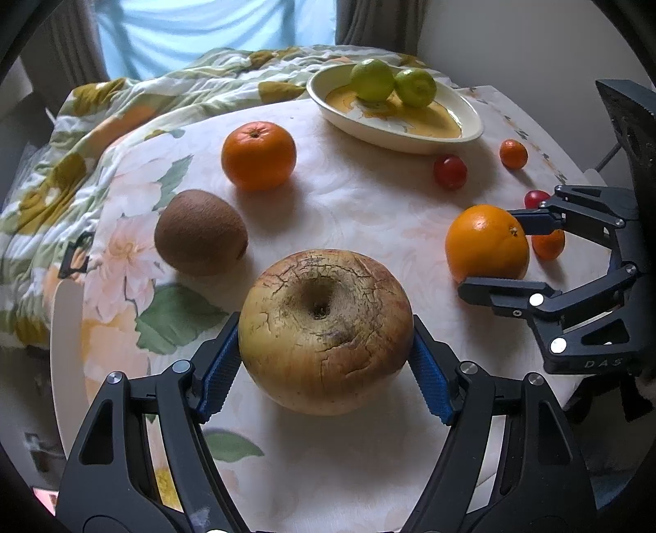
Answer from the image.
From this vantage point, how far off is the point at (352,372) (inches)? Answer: 2.8
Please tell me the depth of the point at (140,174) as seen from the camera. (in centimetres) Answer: 20.2
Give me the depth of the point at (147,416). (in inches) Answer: 4.0
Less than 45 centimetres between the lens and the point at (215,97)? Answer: No
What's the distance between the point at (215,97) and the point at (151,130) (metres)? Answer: 0.208
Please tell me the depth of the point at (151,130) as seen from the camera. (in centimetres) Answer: 48.1
